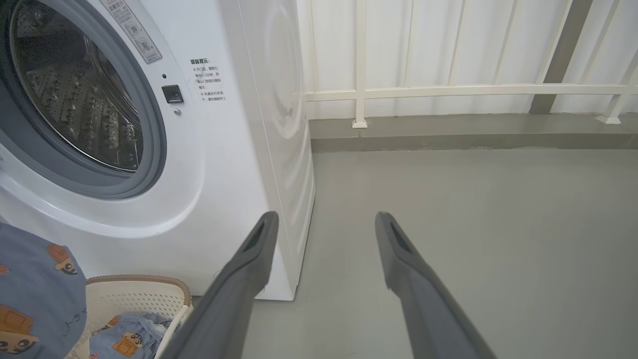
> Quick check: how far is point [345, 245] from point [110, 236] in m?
approx. 0.510 m
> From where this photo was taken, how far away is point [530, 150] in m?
approx. 0.943 m
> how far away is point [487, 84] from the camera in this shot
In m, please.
approx. 0.997 m
